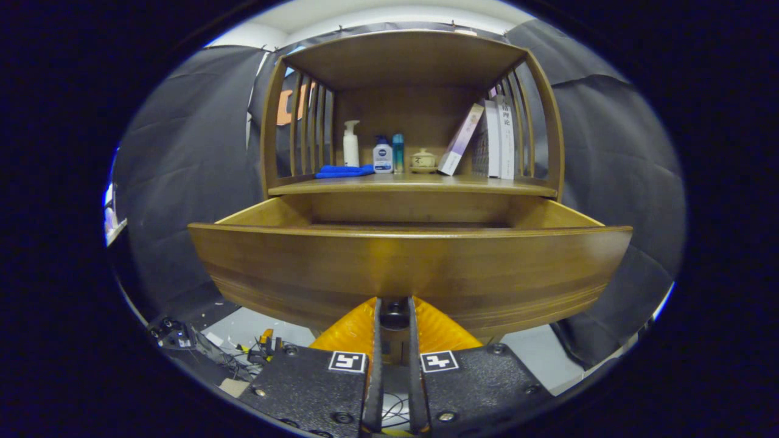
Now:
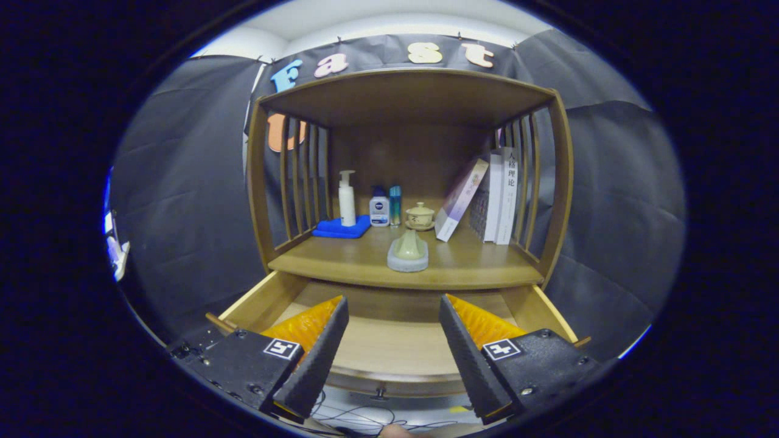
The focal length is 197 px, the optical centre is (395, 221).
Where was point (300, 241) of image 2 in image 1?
[304, 180]
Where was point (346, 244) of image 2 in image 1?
[349, 179]
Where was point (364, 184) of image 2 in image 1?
[368, 136]
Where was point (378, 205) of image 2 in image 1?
[382, 152]
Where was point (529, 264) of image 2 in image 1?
[537, 185]
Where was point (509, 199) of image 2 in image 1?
[507, 136]
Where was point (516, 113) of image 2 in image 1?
[502, 70]
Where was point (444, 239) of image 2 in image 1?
[449, 173]
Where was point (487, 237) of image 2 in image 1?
[491, 172]
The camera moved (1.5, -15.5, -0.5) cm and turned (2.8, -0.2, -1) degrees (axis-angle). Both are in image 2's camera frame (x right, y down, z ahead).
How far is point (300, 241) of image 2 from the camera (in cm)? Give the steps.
In image 1: (304, 180)
Lens distortion: too large to triangulate
Depth by eye ~ 45.0 cm
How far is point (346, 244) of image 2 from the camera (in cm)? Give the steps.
In image 1: (349, 179)
Lens distortion: too large to triangulate
Depth by eye ~ 45.7 cm
